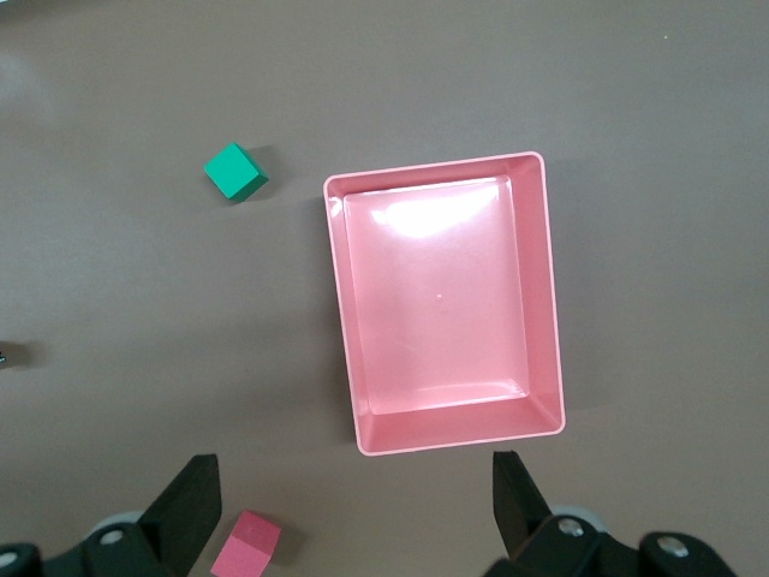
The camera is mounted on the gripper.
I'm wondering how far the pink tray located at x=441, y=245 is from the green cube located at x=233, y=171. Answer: 27.3 cm.
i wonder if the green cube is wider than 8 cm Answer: Nope.
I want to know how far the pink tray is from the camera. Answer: 60.7 cm.
